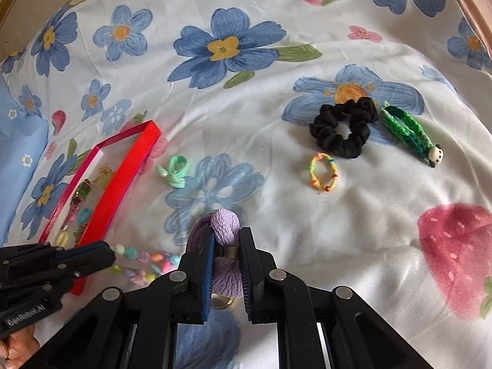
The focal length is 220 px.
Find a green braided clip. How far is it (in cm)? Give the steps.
Location: (177, 169)
Edges: (166, 179), (188, 166)
Span in the image = sqrt((188 - 166)^2 + (179 - 166)^2) = 26 px
True span: about 2.9 cm
Distance from the camera = focal length * true span / span in the image = 220 * 2.9 / 26 = 24.5 cm
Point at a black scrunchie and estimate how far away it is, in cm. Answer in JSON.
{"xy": [363, 112], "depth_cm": 16.8}
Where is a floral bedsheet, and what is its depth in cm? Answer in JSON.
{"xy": [228, 46], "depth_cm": 43.0}
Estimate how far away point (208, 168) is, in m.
0.25
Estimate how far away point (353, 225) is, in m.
0.14
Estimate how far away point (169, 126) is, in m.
0.34
